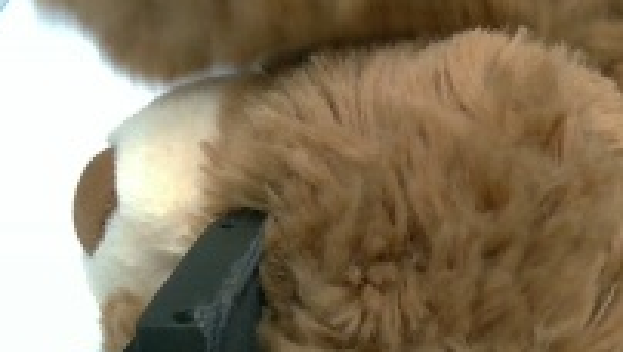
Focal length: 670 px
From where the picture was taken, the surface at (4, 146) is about 25.8 centimeters away.
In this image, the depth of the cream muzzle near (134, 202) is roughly 10.0 centimeters.
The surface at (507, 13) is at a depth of 10.0 centimeters.
